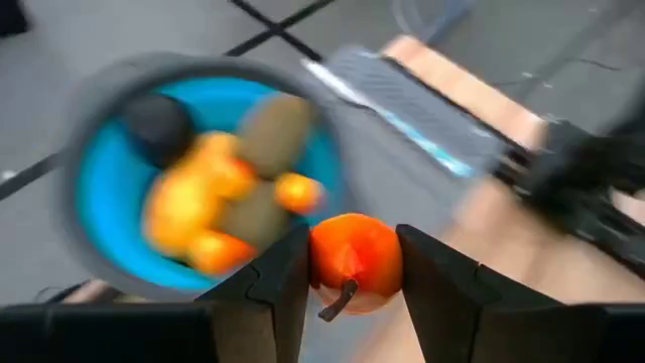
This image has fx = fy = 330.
<question>Does the dark round fruit located at (157, 122) have a width larger than 20 millimeters? Answer yes or no.</question>
<answer>yes</answer>
<question>How wide does the hand have to open to take the small orange fruit located at (298, 190)? I need it in mm. No need to be exact. Just the number.</question>
<answer>36</answer>
<question>Please determine how far apart the dark round fruit located at (157, 122) and the small orange fruit located at (298, 190) are. I need it in mm. No need to be exact. Just the number.</question>
<answer>113</answer>
